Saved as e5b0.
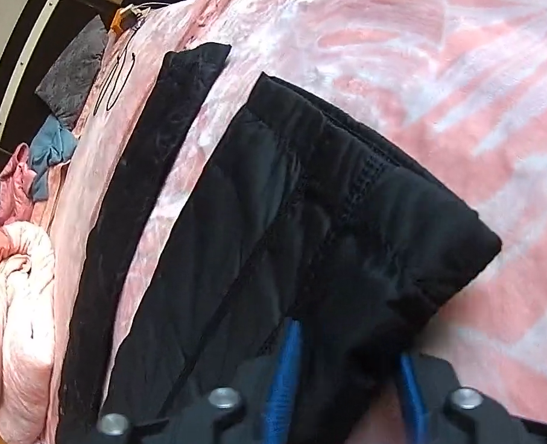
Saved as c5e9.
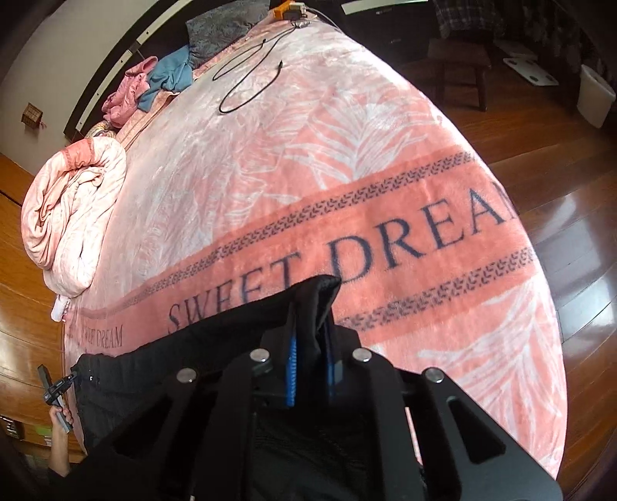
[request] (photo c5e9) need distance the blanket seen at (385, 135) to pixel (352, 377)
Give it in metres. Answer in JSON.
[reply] {"value_m": 0.238}
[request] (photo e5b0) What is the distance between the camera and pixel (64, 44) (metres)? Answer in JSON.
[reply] {"value_m": 1.477}
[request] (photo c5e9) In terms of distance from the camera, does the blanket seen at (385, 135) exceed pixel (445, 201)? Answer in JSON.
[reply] {"value": true}
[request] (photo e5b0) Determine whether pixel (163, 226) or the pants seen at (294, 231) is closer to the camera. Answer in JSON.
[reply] {"value": "pants seen at (294, 231)"}
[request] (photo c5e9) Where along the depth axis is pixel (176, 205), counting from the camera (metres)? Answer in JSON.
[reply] {"value_m": 0.337}
